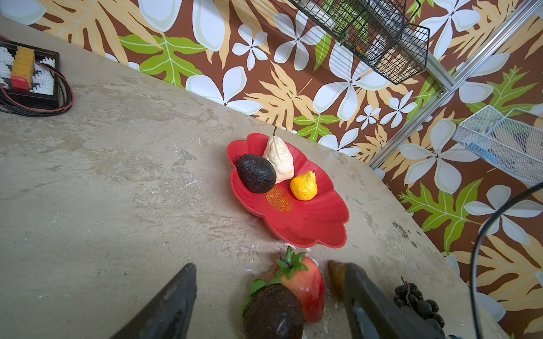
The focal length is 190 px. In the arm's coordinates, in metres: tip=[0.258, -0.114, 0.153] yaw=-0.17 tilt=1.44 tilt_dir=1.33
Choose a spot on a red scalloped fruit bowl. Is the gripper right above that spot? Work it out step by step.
Red scalloped fruit bowl: at (306, 223)
Where the gripper would land: below the image
Error right in the image: about 0.158 m
Error up in the image: about 0.191 m
Image right, in the arm's axes = (cos(yaw), sin(yaw)) = (cos(-0.17), sin(-0.17)) = (0.986, -0.169)
Image up, in the arm's axes = (-sin(yaw), cos(yaw)) = (0.169, 0.986)
Move = error right * image right + error up * image up = 0.158 * (0.986, -0.169) + 0.191 * (0.169, 0.986) = (0.188, 0.162) m
Goal = tip + move = (0.258, -0.114) + (0.188, 0.162) = (0.446, 0.048) m
Length of the move = sqrt(0.188^2 + 0.162^2) = 0.248 m
Lined up (within 0.02 m)? 0.248 >= 0.02, so no
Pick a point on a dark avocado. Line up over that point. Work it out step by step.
Dark avocado: at (257, 173)
Where the gripper would land: below the image
Error right in the image: about 0.030 m
Error up in the image: about 0.207 m
Image right, in the arm's axes = (cos(yaw), sin(yaw)) = (cos(-0.17), sin(-0.17)) = (0.986, -0.169)
Image up, in the arm's axes = (-sin(yaw), cos(yaw)) = (0.169, 0.986)
Move = error right * image right + error up * image up = 0.030 * (0.986, -0.169) + 0.207 * (0.169, 0.986) = (0.065, 0.199) m
Goal = tip + move = (0.258, -0.114) + (0.065, 0.199) = (0.323, 0.085) m
Length of the move = sqrt(0.065^2 + 0.199^2) = 0.209 m
Lined up before the move (within 0.02 m)? 0.209 >= 0.02, so no
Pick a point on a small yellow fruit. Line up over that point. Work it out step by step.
Small yellow fruit: at (304, 182)
Where the gripper would land: below the image
Error right in the image: about 0.135 m
Error up in the image: about 0.247 m
Image right, in the arm's axes = (cos(yaw), sin(yaw)) = (cos(-0.17), sin(-0.17)) = (0.986, -0.169)
Image up, in the arm's axes = (-sin(yaw), cos(yaw)) = (0.169, 0.986)
Move = error right * image right + error up * image up = 0.135 * (0.986, -0.169) + 0.247 * (0.169, 0.986) = (0.175, 0.221) m
Goal = tip + move = (0.258, -0.114) + (0.175, 0.221) = (0.433, 0.107) m
Length of the move = sqrt(0.175^2 + 0.221^2) = 0.282 m
Lined up before the move (within 0.02 m)? 0.282 >= 0.02, so no
